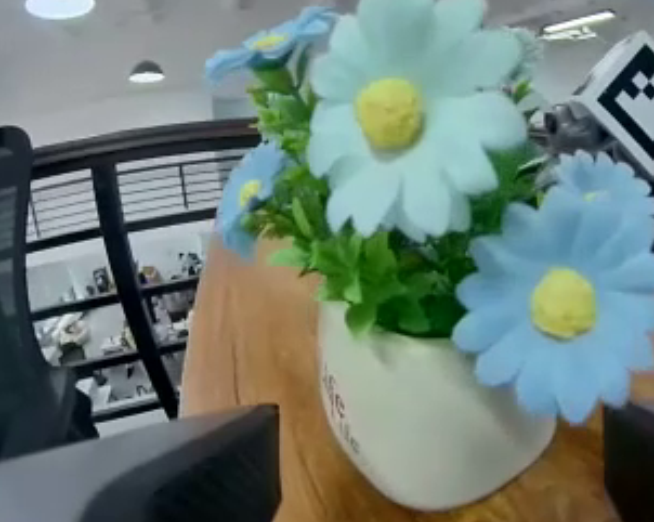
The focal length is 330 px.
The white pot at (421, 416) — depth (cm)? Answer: 10.7 centimeters
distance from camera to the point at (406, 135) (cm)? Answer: 7.7 centimeters
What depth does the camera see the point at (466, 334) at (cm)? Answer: 9.5 centimeters
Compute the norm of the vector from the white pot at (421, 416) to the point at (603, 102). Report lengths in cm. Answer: 18.4 centimeters
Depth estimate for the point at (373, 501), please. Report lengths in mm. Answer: 126 millimeters
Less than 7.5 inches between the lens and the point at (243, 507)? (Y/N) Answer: Y
